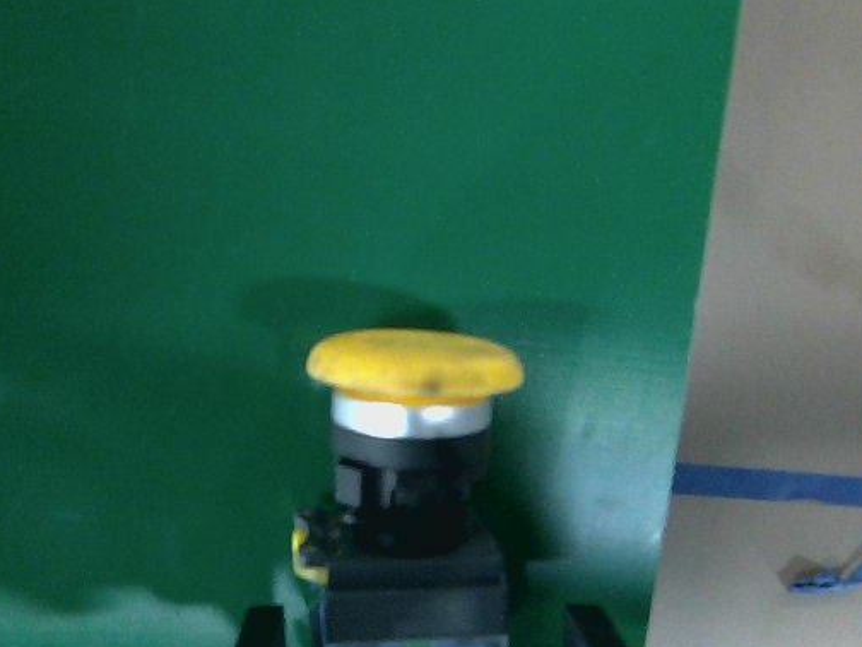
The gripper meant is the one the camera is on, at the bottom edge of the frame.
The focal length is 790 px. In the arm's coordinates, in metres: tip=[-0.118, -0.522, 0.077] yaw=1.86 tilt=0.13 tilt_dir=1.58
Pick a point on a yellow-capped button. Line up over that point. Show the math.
Yellow-capped button: pixel (413, 368)
Where the gripper would land: (431, 640)
Gap right in the image ≈ -0.007 m
Gap up in the image ≈ 0.058 m
Image right, in the arm's axes = (cos(yaw), sin(yaw)) = (cos(1.86), sin(1.86)) = (-0.285, 0.958)
Image up, in the arm's axes = (-sin(yaw), cos(yaw)) = (-0.958, -0.285)
Move = gap right × image right + gap up × image up = -0.007 × (-0.285, 0.958) + 0.058 × (-0.958, -0.285) = (-0.054, -0.023) m
Goal = tip + move = (-0.118, -0.522) + (-0.054, -0.023) = (-0.172, -0.545) m
Distance to move = √((-0.054)² + (-0.023)²) = 0.059 m
Lined up to begin with (within 0.02 m)? 0.059 ≥ 0.02, so no
